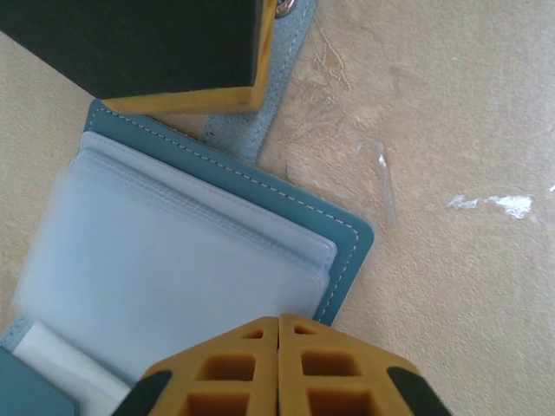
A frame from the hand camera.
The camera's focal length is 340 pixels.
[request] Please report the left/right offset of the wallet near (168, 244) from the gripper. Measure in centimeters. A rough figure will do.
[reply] 3 cm left
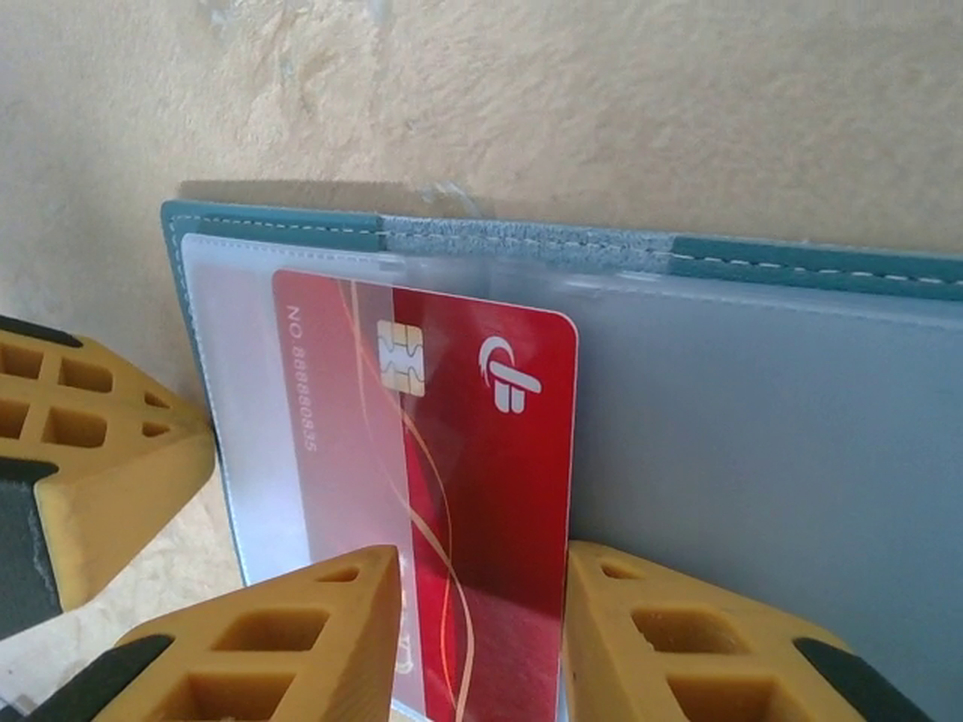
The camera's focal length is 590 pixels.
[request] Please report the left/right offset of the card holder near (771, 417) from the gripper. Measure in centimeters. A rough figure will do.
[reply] 4 cm right
